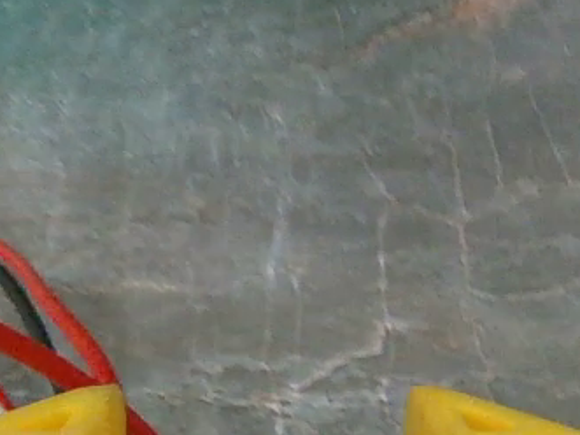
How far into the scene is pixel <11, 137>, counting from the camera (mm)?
178 millimeters
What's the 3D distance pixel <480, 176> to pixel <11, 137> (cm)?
12.1 centimeters
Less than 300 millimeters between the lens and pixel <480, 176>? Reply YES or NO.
YES
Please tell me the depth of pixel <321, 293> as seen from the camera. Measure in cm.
12.7 centimeters
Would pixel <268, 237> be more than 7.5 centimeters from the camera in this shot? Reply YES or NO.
YES
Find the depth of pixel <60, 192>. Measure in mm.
162 millimeters
